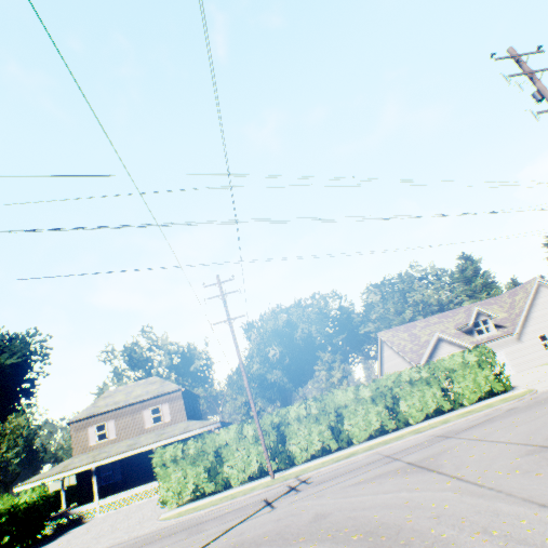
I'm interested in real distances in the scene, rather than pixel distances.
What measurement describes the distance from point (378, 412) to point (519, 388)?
9545mm

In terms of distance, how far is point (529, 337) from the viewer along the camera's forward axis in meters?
33.5

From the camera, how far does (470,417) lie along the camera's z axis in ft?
57.5

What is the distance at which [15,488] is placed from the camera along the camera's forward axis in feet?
85.1

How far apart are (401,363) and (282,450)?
20.2 metres

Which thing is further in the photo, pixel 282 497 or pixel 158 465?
pixel 158 465

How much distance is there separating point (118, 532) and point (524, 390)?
23.4 meters

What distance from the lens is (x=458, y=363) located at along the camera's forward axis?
72.0 ft

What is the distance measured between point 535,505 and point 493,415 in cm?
1143

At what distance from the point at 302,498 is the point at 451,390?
13.5 metres

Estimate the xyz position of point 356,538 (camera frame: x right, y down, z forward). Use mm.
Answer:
(1818, 5933, 7544)

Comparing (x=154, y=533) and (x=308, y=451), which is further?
(x=308, y=451)

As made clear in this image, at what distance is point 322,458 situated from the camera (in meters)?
18.9

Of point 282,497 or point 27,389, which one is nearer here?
point 282,497

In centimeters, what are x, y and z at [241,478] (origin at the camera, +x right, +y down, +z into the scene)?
(-182, 1139, 1870)

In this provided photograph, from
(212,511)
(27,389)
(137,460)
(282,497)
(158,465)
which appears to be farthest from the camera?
(27,389)

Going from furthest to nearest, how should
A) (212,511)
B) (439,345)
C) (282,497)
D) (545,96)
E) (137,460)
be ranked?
(439,345), (137,460), (212,511), (282,497), (545,96)

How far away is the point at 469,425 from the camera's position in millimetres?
15899

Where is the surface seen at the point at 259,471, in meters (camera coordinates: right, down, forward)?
(-0.87, 12.00, 20.37)

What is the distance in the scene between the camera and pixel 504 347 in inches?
1300

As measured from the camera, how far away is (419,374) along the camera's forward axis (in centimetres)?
2191

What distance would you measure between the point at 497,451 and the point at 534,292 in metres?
31.7

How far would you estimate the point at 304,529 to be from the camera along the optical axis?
9.16m
